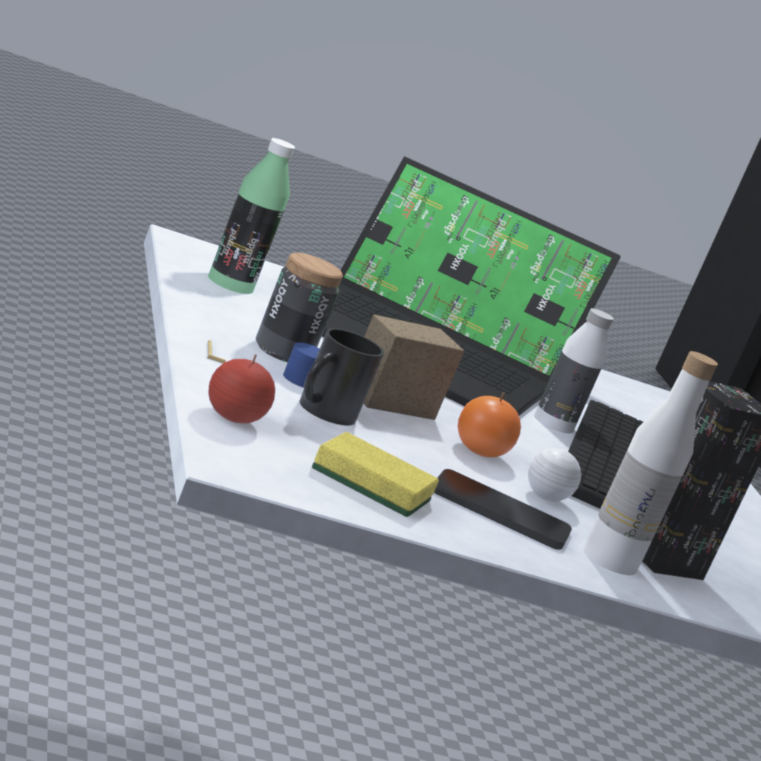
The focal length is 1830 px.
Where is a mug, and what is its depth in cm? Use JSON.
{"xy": [341, 377], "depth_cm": 191.6}
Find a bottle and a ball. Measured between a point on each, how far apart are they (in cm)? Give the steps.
Bottle: pixel (649, 474), depth: about 180.8 cm
Ball: pixel (554, 474), depth: about 193.0 cm
Offset across the image: about 8.2 cm
Depth offset = 193.0 - 180.8 = 12.2 cm
Straight-line distance = sqrt(offset across the image^2 + depth offset^2) = sqrt(8.2^2 + 12.2^2) = 14.7 cm
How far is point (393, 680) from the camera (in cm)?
302.8
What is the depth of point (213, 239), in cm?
510.4
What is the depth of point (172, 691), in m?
2.73
